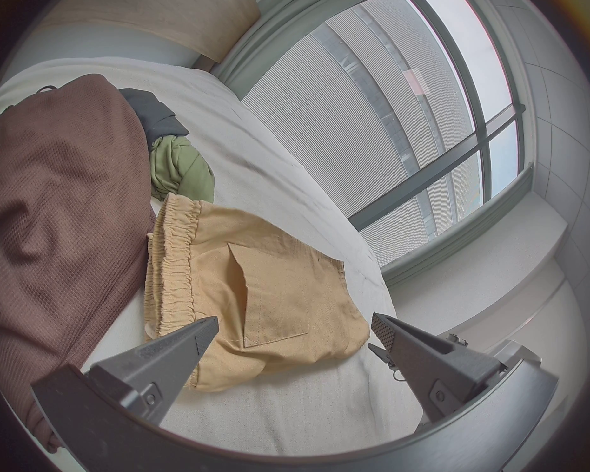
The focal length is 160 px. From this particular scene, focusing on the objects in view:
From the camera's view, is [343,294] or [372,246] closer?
[343,294]

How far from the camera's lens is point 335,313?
0.301m

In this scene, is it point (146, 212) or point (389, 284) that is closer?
point (146, 212)

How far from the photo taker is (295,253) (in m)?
0.315

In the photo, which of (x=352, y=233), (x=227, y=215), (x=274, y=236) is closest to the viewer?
(x=227, y=215)

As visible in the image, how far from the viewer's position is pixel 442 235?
1413mm

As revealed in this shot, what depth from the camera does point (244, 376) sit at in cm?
11.3

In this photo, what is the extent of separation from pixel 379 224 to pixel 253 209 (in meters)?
1.430

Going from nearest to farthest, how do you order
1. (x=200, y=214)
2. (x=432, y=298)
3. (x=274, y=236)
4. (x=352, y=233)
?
(x=200, y=214), (x=274, y=236), (x=352, y=233), (x=432, y=298)

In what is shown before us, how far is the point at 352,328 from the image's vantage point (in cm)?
35.6

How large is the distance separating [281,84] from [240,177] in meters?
0.945

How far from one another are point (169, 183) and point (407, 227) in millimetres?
1819

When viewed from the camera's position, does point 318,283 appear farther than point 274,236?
Yes

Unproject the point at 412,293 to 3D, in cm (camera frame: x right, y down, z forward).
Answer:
(141.9, 68.9, 166.6)

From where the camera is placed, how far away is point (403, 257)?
1651 mm

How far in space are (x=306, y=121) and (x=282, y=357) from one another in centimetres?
122.8

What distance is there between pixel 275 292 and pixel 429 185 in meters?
1.607

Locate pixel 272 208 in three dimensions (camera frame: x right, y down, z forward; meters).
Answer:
(-0.054, -0.067, 0.392)

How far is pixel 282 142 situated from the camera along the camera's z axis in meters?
1.060

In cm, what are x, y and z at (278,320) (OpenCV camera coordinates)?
(-1.7, 9.3, 16.7)

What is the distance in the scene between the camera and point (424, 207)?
4.324 ft

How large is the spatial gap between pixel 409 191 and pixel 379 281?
81.8cm

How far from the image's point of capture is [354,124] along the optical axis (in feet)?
3.264
